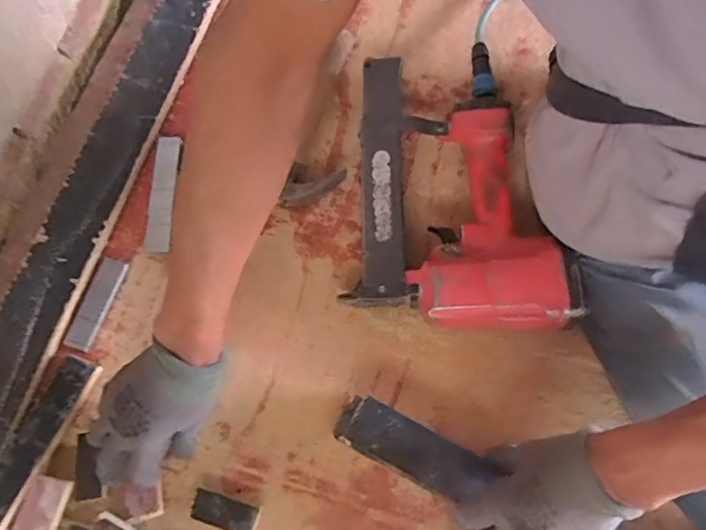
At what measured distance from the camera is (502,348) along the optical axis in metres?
0.582

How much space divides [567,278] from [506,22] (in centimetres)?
37.5

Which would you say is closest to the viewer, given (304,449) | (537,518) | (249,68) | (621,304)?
(249,68)

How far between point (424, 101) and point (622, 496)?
46.7 cm

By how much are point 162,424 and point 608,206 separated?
16.70 inches

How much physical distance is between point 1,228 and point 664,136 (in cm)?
71.6

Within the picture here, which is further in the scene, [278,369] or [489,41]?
[489,41]

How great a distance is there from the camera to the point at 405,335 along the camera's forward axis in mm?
585

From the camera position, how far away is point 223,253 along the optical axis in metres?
0.408

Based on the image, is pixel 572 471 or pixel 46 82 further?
pixel 46 82

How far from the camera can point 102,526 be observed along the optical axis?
51.2 cm

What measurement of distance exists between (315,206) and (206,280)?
240mm

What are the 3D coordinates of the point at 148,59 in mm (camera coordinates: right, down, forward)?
(-261, -262, 689)

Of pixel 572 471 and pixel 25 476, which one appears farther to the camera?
pixel 25 476

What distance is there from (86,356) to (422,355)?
35.8cm

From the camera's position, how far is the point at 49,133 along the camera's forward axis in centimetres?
69.4

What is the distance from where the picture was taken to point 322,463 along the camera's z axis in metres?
0.545

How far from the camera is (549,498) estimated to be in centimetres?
42.8

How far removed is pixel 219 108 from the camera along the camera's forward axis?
342 mm

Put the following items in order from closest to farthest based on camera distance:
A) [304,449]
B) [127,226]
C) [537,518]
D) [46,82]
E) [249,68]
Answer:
[249,68]
[537,518]
[304,449]
[127,226]
[46,82]

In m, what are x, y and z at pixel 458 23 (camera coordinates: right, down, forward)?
(0.139, -0.318, 0.710)

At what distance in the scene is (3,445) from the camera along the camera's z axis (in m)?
0.537

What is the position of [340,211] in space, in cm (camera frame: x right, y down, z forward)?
(-1.5, -6.2, 63.0)
